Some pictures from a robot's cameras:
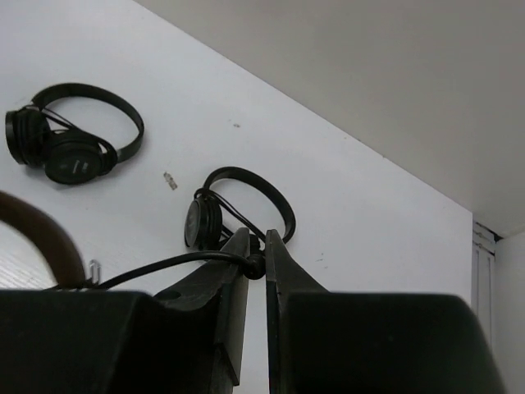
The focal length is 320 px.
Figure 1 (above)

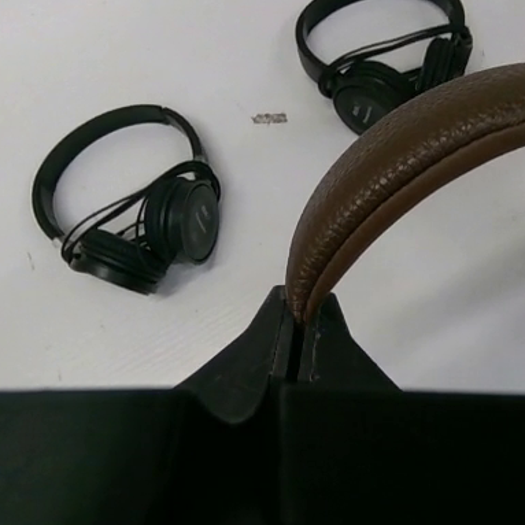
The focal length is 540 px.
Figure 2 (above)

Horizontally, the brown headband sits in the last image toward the right.
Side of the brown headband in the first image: left.
